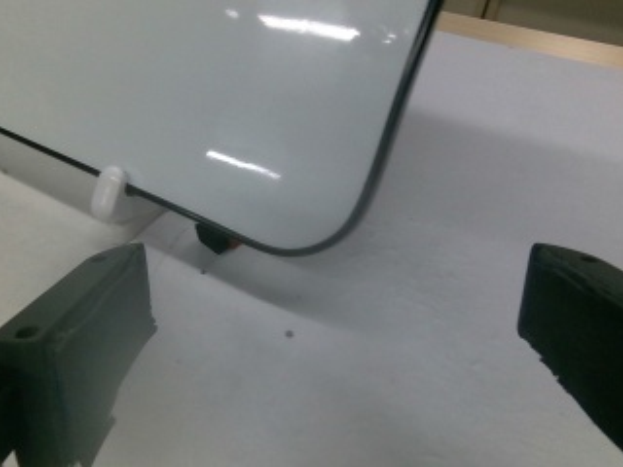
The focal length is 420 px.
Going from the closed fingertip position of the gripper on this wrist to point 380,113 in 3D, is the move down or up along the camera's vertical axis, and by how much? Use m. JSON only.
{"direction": "up", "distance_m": 0.044}

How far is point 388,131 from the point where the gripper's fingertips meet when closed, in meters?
0.049

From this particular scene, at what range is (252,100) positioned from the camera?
0.497 feet

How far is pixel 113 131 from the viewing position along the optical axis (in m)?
0.174

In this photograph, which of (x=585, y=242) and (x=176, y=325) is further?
(x=585, y=242)

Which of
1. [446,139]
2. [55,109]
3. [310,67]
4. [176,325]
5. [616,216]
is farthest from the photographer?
[446,139]

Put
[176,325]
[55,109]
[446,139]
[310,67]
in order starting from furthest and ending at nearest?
[446,139]
[55,109]
[176,325]
[310,67]

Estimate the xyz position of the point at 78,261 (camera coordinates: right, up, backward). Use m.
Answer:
(-0.101, -0.012, -0.179)

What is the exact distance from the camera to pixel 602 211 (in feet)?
0.713

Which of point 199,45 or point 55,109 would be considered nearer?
point 199,45

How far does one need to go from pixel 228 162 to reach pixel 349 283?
0.071m

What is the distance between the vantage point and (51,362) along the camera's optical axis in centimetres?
5.9

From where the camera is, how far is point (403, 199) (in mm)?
217

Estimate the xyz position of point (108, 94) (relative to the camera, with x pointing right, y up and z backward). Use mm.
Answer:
(-86, 59, -174)

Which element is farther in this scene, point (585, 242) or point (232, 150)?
point (585, 242)

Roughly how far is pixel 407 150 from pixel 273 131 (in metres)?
0.117

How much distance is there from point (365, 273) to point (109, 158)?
120 mm

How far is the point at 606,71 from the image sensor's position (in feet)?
1.034

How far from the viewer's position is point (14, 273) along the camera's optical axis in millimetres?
176

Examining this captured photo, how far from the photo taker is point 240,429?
141mm

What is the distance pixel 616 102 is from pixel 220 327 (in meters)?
0.295

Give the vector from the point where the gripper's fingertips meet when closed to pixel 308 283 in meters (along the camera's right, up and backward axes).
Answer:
(-0.006, -0.015, -0.068)

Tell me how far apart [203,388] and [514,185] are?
7.25 inches

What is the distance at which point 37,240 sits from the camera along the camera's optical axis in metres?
0.188

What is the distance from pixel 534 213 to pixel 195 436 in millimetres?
185

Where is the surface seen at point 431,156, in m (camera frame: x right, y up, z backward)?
(0.067, 0.043, -0.241)

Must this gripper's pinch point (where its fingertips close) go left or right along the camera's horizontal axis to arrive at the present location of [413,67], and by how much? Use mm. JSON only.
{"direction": "right", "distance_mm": 27}
